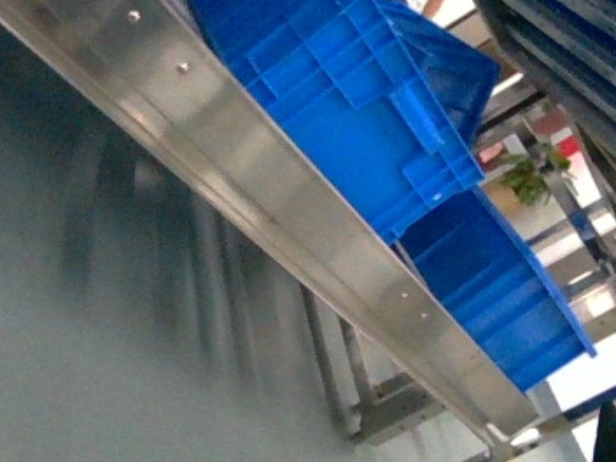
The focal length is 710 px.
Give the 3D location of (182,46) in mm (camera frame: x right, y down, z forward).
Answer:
(-108, -163, 652)

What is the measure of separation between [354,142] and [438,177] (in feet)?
0.380

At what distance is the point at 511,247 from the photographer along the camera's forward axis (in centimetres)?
122.3

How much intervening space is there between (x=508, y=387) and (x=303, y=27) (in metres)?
0.779

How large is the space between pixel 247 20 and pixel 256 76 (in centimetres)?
5.8

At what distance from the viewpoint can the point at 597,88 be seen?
1136 mm

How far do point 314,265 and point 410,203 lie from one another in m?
0.143

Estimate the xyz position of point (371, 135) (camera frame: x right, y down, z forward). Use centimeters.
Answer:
(7.6, -11.2, 83.7)

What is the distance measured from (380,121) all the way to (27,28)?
14.91 inches

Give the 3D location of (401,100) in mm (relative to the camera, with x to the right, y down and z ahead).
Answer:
(106, -147, 797)

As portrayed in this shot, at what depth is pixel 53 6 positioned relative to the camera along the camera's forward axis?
59.5 centimetres

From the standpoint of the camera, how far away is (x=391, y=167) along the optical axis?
86.6cm

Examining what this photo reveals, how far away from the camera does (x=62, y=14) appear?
23.70 inches

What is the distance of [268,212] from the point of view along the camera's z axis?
805mm

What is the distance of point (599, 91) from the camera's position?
1.125 metres

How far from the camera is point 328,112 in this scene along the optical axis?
0.805 meters

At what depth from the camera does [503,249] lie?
1.236 m
